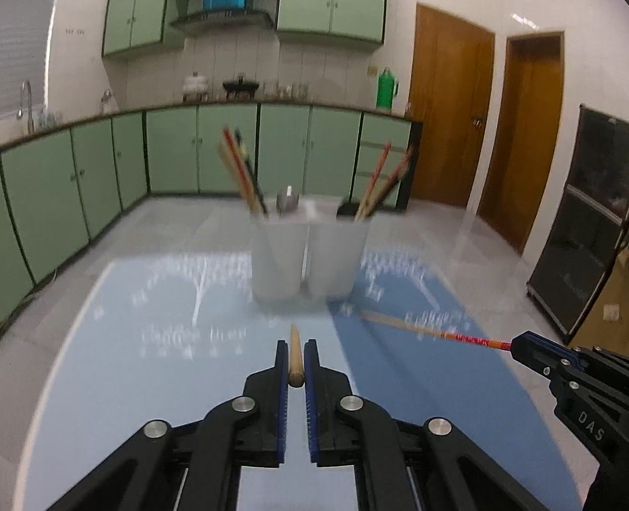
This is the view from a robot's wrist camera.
1. Order pixel (x=166, y=394) and pixel (x=227, y=176) by distance to the camera: which is closest?
pixel (x=166, y=394)
2. Order pixel (x=279, y=240) and pixel (x=485, y=202) by distance to the camera: which is closest?
pixel (x=279, y=240)
3. Order pixel (x=363, y=182) and pixel (x=387, y=258) by distance to the camera: which is closest?
pixel (x=387, y=258)
4. If you stretched a string from pixel (x=166, y=394) straight to pixel (x=363, y=182), how long would it be? Answer in centimeters.
205.0 cm
